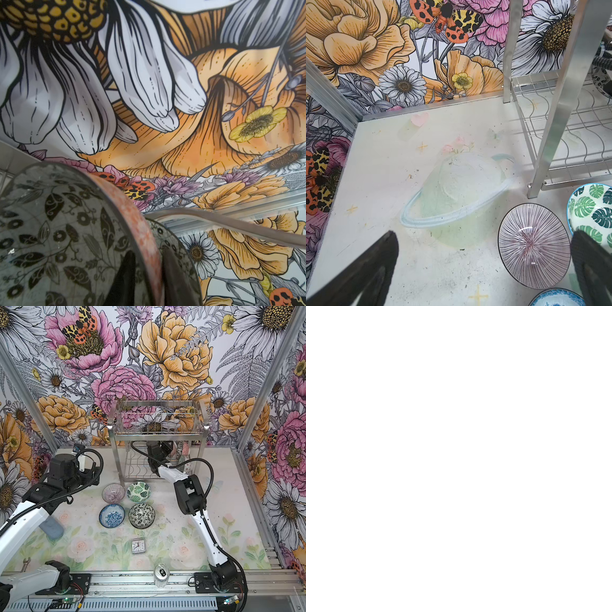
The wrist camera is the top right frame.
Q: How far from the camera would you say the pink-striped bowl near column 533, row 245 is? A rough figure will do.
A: 32 cm.
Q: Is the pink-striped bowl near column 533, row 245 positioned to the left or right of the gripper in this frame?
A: Right.
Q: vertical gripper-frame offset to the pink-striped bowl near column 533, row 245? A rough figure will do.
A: Down 21 cm.
